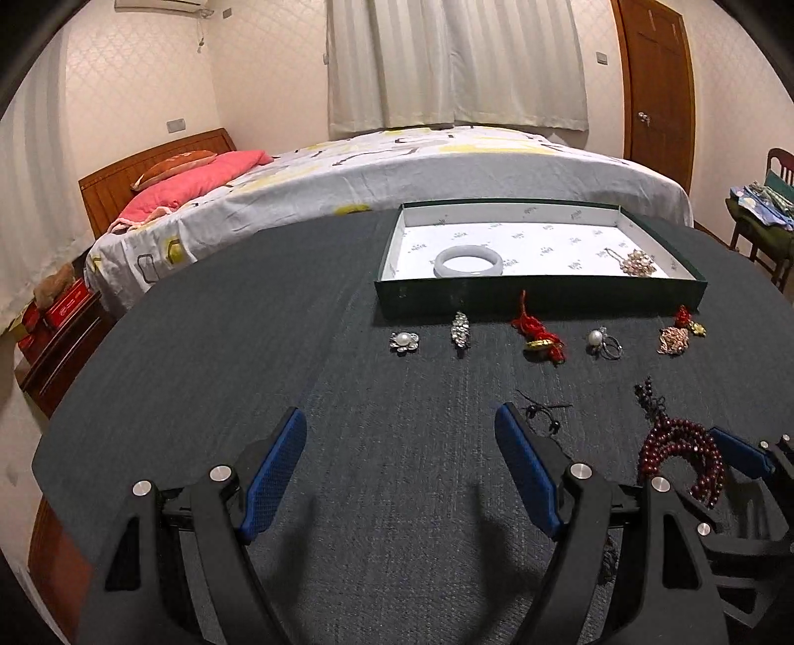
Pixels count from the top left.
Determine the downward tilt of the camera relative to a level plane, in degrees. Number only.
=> 37
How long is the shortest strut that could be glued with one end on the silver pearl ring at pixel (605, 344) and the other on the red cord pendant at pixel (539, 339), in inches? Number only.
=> 0.8
